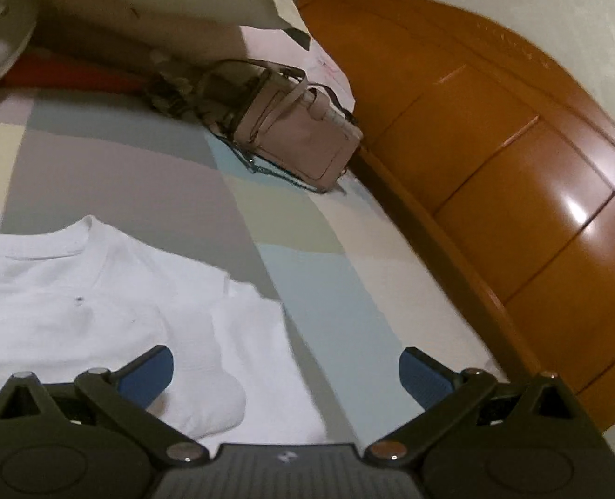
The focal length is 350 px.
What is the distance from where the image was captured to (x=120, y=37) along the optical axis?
1.300 feet

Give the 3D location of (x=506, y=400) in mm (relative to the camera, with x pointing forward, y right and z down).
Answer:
(80, 57, 42)

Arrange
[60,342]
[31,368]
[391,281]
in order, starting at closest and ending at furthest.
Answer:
[31,368]
[60,342]
[391,281]

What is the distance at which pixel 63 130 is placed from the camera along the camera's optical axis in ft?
0.88

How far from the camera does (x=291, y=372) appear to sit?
0.817 feet

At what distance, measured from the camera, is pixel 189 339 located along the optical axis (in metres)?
0.21

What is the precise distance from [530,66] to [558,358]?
74.4 cm

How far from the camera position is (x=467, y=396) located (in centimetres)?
7.8

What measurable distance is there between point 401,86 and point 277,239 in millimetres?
715

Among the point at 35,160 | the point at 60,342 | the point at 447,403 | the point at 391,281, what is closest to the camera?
the point at 447,403

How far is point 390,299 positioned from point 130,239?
14.23 inches

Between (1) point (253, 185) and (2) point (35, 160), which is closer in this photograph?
(2) point (35, 160)

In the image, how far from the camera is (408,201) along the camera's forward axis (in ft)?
2.54

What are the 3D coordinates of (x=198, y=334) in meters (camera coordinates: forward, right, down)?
(0.218, -0.072, 0.056)

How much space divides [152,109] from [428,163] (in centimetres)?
62.2

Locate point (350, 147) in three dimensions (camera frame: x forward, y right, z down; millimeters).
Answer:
(581, 76, -178)

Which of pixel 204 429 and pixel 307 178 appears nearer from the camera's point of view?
pixel 204 429

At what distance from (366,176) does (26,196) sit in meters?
0.76

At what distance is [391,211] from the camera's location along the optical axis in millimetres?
793

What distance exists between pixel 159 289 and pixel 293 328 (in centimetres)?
12.8

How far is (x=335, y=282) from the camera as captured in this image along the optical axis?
1.352ft

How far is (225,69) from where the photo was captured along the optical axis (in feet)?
1.70
